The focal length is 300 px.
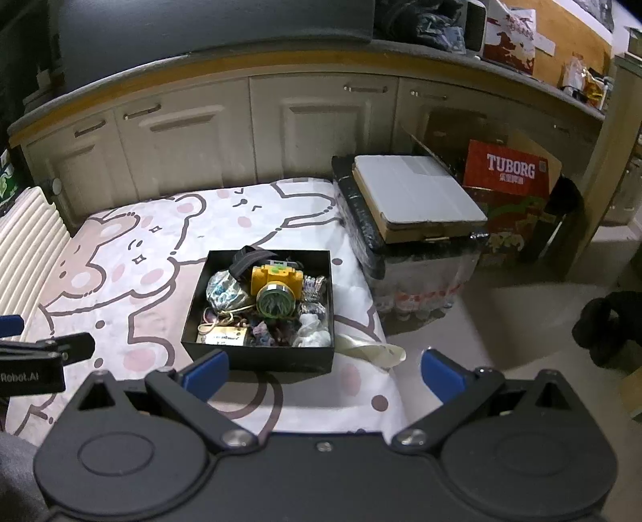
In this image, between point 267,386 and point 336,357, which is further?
point 336,357

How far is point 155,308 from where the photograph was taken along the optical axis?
454 mm

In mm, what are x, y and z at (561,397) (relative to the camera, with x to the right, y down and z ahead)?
(69, 35, 62)

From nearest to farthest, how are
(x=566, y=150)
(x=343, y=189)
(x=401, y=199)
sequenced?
(x=401, y=199) < (x=343, y=189) < (x=566, y=150)

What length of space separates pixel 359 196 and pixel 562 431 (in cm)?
55.2

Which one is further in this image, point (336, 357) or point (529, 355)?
point (529, 355)

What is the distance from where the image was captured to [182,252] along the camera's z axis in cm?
55.2

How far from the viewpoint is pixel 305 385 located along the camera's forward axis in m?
0.384

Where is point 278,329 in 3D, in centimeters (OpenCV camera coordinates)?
(-6.5, 6.7, 38.9)

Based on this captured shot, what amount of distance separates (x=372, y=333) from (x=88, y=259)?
65.6 centimetres

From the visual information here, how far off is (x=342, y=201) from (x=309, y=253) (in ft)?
0.600

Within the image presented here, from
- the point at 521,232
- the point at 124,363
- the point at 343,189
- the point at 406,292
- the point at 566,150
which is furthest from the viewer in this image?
the point at 566,150

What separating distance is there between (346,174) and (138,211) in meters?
0.542

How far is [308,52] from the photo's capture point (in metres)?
0.493

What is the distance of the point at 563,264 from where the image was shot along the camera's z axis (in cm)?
75.5

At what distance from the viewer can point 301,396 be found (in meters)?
0.373

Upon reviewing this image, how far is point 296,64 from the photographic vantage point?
0.520 m

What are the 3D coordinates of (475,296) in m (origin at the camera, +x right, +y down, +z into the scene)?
(0.388, 0.046, 0.715)

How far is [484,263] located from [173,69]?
917mm

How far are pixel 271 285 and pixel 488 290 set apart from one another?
621mm

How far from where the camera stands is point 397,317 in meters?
0.633

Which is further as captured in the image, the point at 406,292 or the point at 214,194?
the point at 214,194

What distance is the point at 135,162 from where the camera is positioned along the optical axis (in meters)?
0.620
